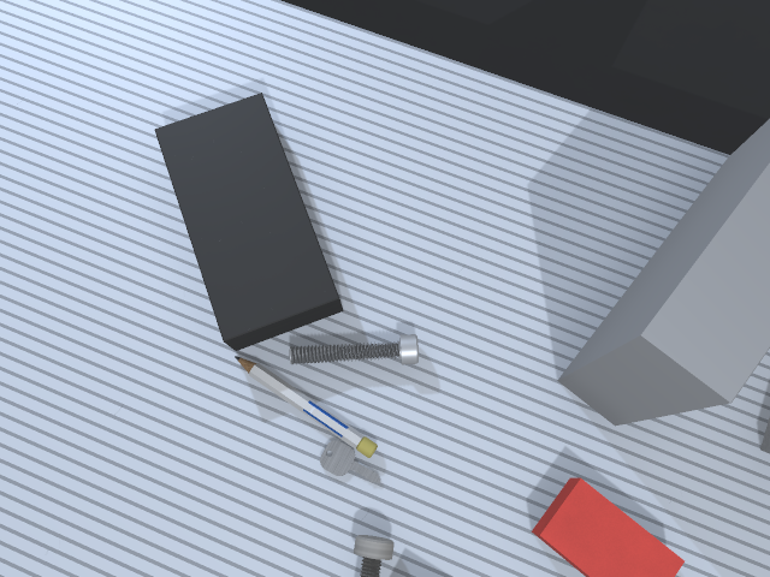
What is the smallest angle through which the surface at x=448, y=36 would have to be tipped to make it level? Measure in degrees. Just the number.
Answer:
90
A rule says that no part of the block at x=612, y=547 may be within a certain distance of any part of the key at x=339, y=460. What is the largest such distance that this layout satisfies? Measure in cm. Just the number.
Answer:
9.5
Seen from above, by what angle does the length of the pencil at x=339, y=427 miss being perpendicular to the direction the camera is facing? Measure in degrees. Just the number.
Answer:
34
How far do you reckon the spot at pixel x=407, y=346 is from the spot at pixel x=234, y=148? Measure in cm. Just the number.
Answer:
16.9
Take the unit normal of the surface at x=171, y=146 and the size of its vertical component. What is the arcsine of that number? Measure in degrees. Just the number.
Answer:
90
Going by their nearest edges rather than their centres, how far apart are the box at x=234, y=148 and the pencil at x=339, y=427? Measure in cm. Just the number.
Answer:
0.4
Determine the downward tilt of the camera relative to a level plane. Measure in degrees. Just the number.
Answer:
75
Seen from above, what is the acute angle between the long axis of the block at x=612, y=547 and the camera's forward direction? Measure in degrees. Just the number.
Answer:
48
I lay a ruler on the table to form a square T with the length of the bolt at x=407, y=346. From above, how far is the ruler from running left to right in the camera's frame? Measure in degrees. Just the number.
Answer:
89
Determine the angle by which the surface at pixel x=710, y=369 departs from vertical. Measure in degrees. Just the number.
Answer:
90
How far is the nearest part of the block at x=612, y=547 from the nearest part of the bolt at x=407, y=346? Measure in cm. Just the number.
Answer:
11.6
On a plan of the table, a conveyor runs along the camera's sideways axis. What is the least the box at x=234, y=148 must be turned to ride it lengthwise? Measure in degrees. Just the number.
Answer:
69
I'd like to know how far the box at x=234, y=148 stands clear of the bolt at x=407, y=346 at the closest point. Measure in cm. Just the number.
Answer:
1.2
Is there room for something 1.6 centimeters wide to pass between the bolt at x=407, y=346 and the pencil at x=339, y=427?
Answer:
No.
